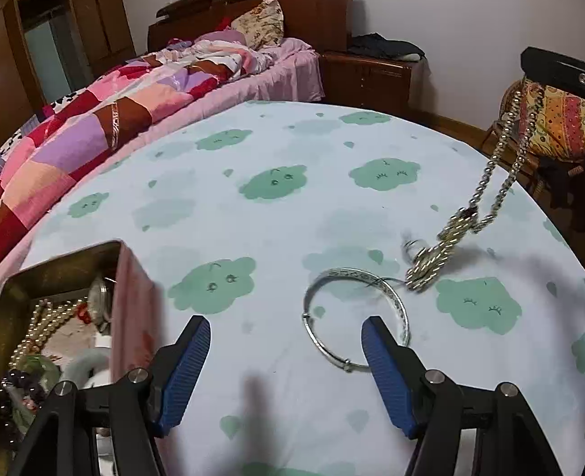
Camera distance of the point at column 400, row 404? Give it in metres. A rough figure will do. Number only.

0.07

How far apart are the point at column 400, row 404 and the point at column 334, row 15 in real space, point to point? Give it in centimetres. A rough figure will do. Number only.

177

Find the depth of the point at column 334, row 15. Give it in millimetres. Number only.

1203

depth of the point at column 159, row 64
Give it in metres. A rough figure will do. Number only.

1.14

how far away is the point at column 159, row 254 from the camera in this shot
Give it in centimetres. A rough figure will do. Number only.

21

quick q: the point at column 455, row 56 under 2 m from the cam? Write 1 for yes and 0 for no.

1

